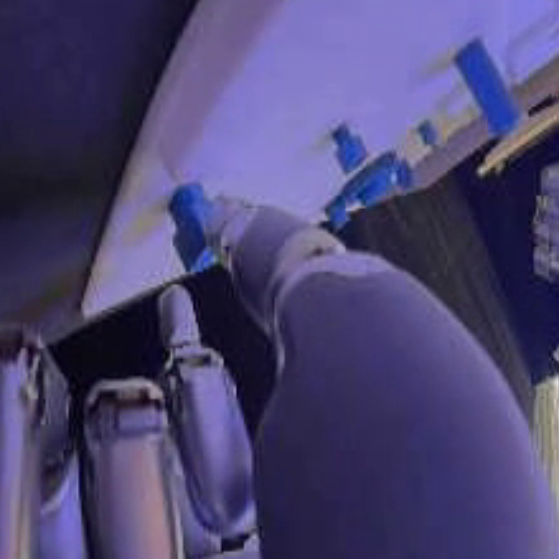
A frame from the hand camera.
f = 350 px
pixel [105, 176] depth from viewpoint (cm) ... 11
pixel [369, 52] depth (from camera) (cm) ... 10
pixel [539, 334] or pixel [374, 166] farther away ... pixel [539, 334]
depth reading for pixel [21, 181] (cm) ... 9
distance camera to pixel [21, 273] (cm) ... 12
